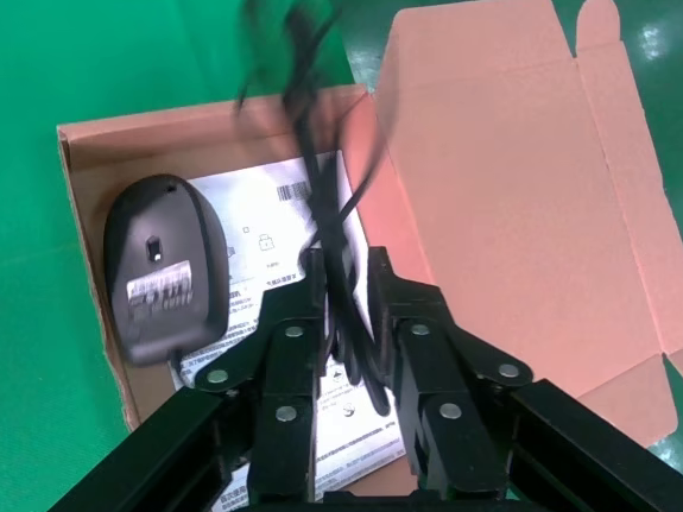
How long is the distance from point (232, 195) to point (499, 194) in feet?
0.636

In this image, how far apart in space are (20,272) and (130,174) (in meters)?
0.079

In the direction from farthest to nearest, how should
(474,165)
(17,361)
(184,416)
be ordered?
(474,165) → (17,361) → (184,416)

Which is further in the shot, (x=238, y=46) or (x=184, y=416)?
(x=238, y=46)

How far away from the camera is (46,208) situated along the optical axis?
276mm

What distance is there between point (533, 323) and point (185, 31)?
31.3 cm

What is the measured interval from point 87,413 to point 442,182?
263mm

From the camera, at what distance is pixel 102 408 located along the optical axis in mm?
273

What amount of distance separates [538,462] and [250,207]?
26.6 centimetres

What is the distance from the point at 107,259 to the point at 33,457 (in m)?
0.107

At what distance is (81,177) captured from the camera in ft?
0.918

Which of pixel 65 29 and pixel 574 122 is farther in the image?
pixel 574 122

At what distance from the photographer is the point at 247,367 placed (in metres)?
0.102

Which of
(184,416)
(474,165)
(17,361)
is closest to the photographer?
(184,416)

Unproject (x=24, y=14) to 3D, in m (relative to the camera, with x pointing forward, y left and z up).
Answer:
(0.286, 0.181, 0.138)

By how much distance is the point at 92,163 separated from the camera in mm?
276

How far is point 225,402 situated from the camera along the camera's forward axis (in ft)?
0.304

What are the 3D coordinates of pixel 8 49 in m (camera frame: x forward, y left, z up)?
(0.279, 0.186, 0.116)

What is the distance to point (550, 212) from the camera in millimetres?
407

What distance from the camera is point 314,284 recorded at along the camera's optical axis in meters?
0.135

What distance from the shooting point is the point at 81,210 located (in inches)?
10.83

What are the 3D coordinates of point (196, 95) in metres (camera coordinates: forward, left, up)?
(0.327, 0.093, 0.102)
